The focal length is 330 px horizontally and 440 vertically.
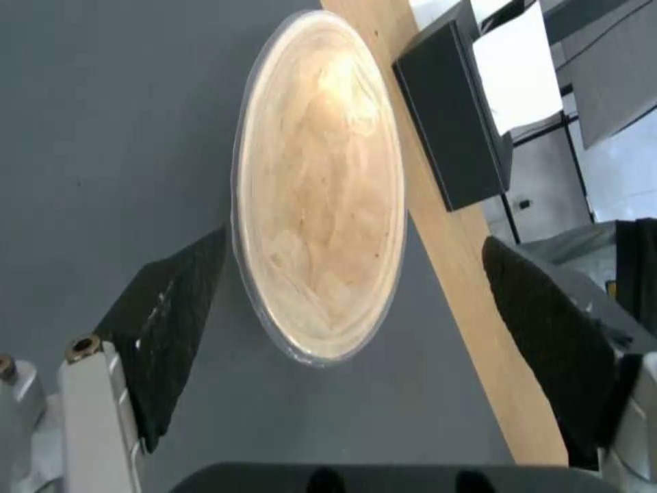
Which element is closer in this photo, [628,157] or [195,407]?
[195,407]

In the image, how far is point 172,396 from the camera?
9.2 cm

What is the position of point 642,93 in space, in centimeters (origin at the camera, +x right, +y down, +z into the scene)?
(120.4, -44.1, 125.6)

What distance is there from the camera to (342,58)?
274 mm

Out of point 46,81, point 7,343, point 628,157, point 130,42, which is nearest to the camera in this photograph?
point 7,343

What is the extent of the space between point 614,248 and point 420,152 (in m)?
0.997

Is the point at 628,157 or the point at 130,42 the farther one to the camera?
the point at 628,157

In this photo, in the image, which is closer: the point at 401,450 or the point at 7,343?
the point at 7,343

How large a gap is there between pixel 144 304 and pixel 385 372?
0.962 feet

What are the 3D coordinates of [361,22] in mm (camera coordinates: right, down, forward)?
(44, -219, 431)

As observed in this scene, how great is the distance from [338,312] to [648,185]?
279.5 centimetres

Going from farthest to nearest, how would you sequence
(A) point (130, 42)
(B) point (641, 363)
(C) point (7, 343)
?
(A) point (130, 42), (C) point (7, 343), (B) point (641, 363)

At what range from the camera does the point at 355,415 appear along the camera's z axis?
302mm

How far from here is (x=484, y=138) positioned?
457 mm

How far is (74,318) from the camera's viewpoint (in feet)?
0.551

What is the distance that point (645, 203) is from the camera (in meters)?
2.125

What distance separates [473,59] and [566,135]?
2461mm

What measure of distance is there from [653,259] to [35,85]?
1.392 m

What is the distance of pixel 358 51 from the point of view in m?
0.281

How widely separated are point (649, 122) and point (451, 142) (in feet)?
7.859

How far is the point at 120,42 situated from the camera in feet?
0.673

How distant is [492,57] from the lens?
1.534 feet

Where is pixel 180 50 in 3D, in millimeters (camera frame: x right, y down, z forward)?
(-105, -105, 234)
